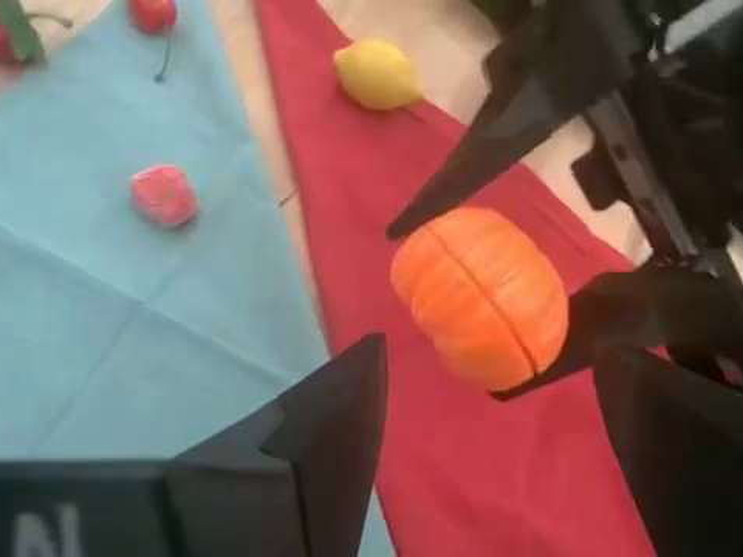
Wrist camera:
**Question:** Which vertical edge of the picture, right or left, is furthest from the red strawberry at pixel (150, 22)?
**Answer:** Right.

**Question:** A guess about which side of the red strawberry at pixel (150, 22) the lemon is on turned out correct. Which side was guessed, right or left?
**Answer:** Right.

